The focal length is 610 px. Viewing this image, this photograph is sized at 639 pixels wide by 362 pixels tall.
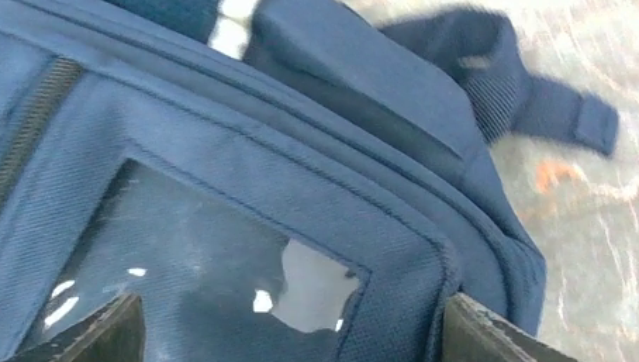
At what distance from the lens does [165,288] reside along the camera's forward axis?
16.3cm

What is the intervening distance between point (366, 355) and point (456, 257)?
3.6cm

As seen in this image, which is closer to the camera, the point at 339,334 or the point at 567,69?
the point at 339,334

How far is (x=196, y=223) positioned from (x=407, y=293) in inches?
2.37

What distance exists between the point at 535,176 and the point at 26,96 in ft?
0.64

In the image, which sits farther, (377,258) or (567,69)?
(567,69)

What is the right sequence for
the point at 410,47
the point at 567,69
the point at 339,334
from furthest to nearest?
the point at 567,69
the point at 410,47
the point at 339,334

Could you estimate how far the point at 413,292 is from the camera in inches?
6.34

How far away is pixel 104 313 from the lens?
12.3 centimetres

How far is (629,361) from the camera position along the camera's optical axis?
9.54 inches

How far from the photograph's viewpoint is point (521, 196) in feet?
0.84

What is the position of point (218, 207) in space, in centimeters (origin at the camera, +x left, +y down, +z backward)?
(2.8, 0.7, -16.5)

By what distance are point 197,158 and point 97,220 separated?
0.108 ft

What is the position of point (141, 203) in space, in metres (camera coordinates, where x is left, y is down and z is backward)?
(0.050, 0.006, -0.167)

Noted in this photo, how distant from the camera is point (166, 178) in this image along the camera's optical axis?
16.7 centimetres

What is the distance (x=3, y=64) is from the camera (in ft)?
0.56

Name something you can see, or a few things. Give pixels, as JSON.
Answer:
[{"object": "clear window pocket", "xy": [224, 319]}]

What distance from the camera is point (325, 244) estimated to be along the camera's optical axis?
0.16 metres
